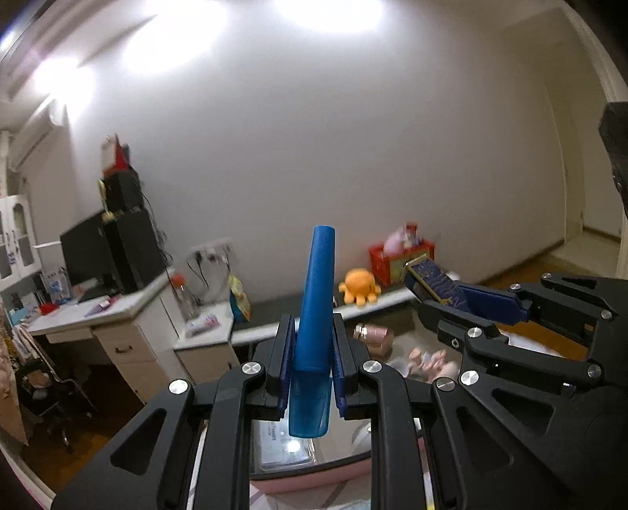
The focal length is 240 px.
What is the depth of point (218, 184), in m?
1.162
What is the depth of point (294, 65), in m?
1.032
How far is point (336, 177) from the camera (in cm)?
123.6
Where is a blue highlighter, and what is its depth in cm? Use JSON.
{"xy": [310, 385], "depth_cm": 8.7}
